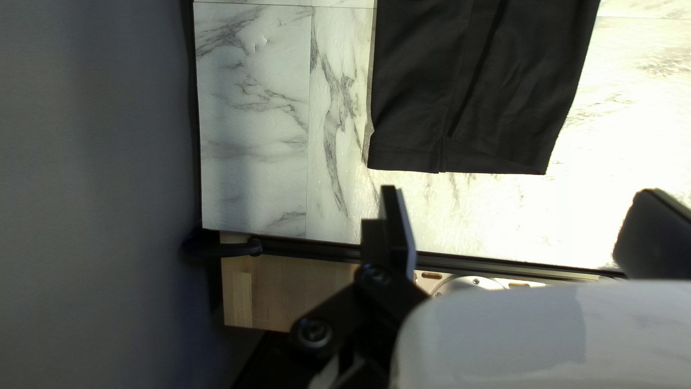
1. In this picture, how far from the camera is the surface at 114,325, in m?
0.439m
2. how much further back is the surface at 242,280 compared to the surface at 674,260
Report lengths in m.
0.489m
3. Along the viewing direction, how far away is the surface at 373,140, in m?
0.495m
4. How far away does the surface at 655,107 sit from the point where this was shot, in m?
0.458m
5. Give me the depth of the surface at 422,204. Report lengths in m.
0.530m
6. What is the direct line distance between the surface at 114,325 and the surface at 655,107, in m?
0.676m
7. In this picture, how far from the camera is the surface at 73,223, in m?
0.375m
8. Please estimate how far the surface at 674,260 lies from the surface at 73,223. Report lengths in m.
0.445m
